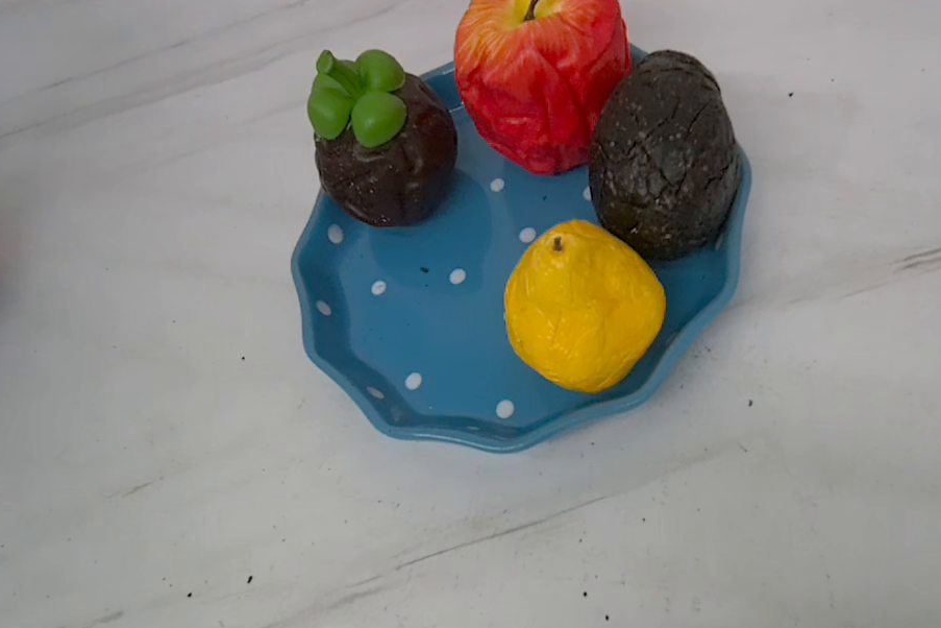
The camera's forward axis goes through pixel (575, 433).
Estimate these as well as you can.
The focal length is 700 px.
Operator: What is the camera-relative position of the dark avocado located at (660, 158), in cm, with the axes x right, y down, z forward?
Robot: (3.4, -8.0, 24.2)
Operator: camera frame is x right, y down, z forward. where is the yellow lemon, in cm?
Robot: (0.7, -3.5, 23.0)
Operator: so where's the red apple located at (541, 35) relative to the camera? x, y, z please, in cm, axes x right, y down, z forward.
Robot: (-0.8, -12.9, 26.1)
